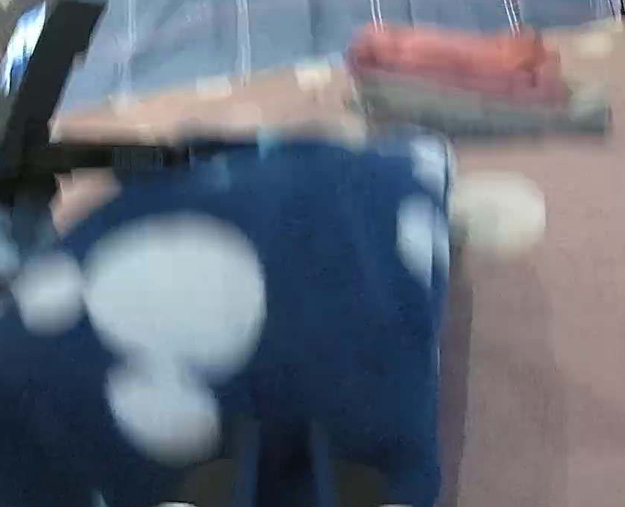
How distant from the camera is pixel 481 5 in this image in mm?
908

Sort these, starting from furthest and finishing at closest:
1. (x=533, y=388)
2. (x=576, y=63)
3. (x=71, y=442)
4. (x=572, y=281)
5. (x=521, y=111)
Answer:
1. (x=576, y=63)
2. (x=521, y=111)
3. (x=572, y=281)
4. (x=533, y=388)
5. (x=71, y=442)

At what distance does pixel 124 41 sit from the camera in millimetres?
1038

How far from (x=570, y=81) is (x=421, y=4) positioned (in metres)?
0.707

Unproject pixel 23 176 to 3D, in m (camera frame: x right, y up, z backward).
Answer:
(-0.143, 0.043, -0.197)

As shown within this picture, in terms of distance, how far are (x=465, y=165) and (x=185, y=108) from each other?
0.627 metres

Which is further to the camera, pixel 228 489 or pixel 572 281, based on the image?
pixel 572 281

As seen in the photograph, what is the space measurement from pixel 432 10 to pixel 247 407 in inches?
41.44

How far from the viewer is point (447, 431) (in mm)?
172

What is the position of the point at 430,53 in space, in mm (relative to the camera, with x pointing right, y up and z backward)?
(107, 182, -379)

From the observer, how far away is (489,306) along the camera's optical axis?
218mm

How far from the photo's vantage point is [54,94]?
194mm

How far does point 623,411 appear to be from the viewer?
0.154 m

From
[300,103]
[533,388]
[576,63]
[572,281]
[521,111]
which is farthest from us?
[300,103]

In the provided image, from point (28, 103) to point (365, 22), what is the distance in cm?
91.8

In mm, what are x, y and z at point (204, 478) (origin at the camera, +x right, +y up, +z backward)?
(-21, -44, -82)

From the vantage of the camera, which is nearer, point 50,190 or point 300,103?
point 50,190

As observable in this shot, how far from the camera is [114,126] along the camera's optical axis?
2.652ft

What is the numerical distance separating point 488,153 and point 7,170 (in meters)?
0.322

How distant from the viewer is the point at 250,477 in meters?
0.082

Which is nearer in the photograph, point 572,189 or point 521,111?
point 572,189

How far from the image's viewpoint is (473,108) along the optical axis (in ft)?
1.151

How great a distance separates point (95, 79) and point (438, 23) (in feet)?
2.779
